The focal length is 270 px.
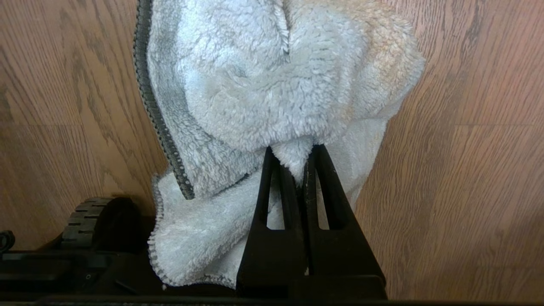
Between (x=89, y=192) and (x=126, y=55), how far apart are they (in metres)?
0.29

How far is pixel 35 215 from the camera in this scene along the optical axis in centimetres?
55.7

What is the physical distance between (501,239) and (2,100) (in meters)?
0.95

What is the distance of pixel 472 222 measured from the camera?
51.3cm

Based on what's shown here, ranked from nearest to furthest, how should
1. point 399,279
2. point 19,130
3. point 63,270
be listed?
point 63,270 → point 19,130 → point 399,279

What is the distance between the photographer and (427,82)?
1.317 feet

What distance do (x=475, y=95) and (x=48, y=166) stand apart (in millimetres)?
749

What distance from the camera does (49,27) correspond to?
40.4 cm

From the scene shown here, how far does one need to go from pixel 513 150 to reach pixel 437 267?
10.76 inches

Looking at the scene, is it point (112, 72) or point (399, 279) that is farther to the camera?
point (399, 279)

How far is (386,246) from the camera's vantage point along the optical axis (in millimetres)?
536

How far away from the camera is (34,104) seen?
1.496 feet

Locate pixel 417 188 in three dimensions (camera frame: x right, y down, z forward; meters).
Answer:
(0.255, 0.059, 0.479)

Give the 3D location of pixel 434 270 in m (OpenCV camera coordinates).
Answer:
(0.337, 0.243, 0.565)

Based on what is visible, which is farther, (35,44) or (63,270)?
(35,44)

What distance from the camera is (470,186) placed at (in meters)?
0.48

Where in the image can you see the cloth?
[276,85]

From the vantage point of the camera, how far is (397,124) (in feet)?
1.41
